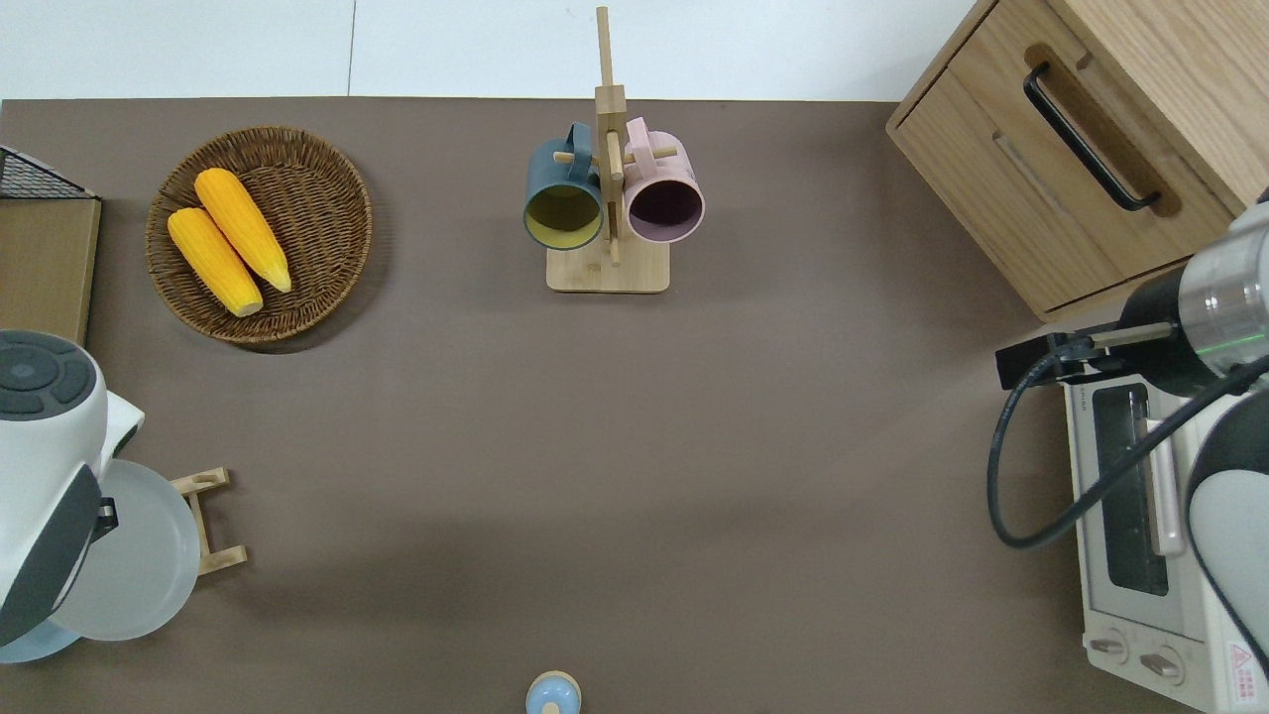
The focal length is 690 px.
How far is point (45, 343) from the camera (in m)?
0.41
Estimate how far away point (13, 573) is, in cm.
37.0
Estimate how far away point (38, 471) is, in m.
0.39
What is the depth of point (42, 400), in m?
0.39
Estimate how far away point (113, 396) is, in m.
0.55
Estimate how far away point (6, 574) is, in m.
0.37
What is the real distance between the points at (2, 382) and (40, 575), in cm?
10.9
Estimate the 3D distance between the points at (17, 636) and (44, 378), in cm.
14.5
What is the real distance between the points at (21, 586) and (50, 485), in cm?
5.5
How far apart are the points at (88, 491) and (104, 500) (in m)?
0.23
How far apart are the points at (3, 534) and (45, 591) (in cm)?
4.0
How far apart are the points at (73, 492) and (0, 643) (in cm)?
8.5
